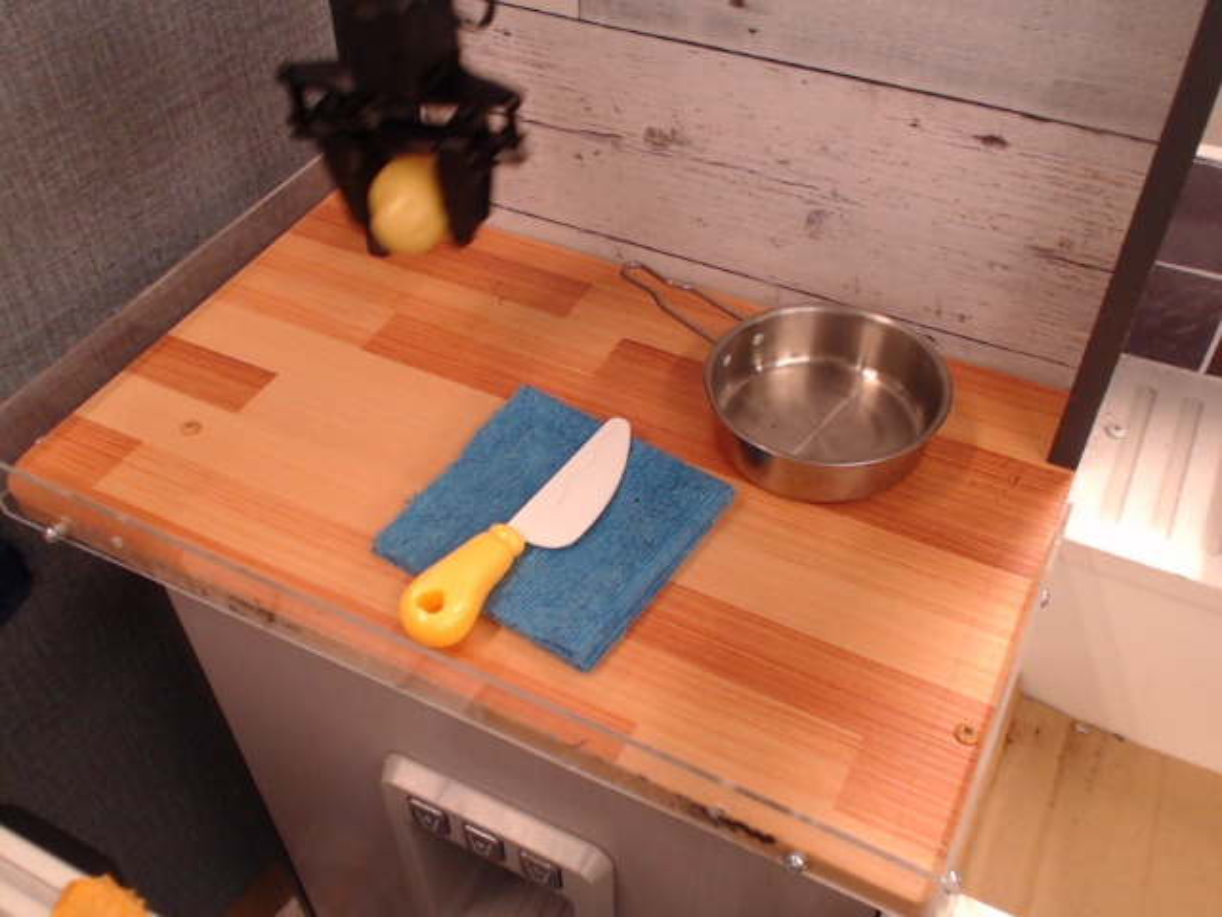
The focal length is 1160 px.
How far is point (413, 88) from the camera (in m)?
0.441
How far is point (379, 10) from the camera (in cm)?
42.1
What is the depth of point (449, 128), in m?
0.463
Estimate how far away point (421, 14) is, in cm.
43.0
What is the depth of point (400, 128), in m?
0.465
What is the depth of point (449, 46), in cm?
45.9
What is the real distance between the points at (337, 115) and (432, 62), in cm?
4.8
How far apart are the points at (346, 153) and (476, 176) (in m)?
0.055
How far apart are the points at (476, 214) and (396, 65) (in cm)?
6.7
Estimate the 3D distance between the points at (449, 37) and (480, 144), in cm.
4.4
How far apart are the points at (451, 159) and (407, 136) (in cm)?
2.5
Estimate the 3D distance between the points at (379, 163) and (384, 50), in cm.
6.8
